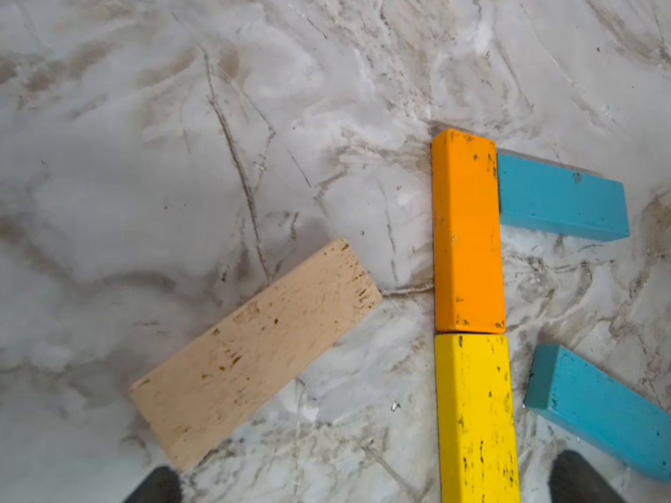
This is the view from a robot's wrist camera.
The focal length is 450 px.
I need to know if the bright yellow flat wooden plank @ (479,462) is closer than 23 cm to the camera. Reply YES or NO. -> YES
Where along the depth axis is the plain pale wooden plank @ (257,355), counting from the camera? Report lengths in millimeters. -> 158 mm
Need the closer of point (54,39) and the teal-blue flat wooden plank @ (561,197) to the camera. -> point (54,39)
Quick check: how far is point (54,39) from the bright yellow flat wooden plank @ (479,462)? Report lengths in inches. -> 8.6 in
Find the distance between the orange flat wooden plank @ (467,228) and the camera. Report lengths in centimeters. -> 20.2 cm
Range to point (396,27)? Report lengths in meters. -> 0.226 m
